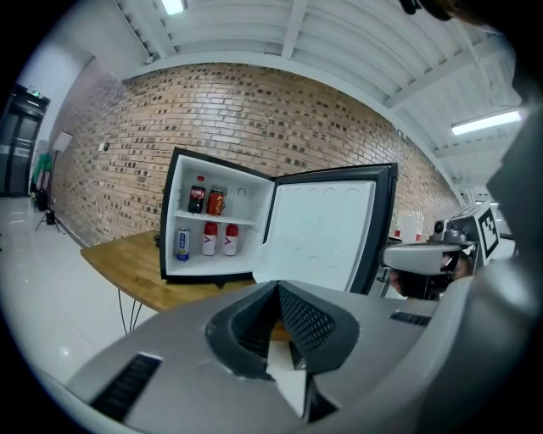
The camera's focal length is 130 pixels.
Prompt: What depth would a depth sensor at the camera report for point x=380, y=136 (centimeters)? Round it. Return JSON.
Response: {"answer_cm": 108}

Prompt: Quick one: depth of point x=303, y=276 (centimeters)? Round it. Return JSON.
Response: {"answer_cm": 33}

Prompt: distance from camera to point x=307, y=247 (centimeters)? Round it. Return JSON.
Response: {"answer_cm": 33}

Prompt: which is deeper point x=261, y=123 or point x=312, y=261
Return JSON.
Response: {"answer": "point x=261, y=123"}

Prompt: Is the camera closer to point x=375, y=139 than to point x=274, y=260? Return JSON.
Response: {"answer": false}

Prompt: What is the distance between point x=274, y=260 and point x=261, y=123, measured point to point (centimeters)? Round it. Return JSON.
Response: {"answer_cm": 102}

